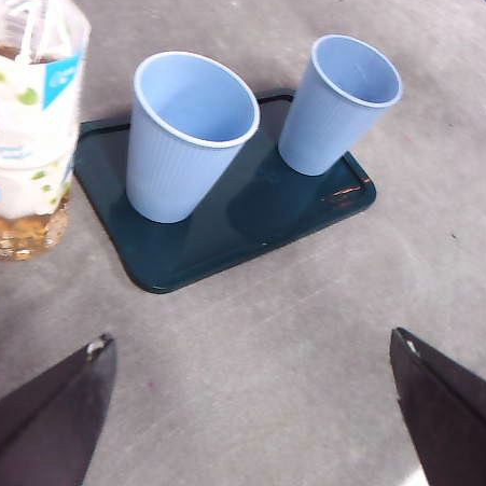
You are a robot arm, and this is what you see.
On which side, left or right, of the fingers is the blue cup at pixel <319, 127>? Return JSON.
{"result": "right"}
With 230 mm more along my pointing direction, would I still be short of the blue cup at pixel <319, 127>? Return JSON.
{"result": true}
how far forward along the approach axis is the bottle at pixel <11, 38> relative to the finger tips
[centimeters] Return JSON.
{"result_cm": 11.5}
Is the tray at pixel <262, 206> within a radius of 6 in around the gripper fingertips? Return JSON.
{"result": false}
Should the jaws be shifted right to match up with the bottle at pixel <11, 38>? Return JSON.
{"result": false}
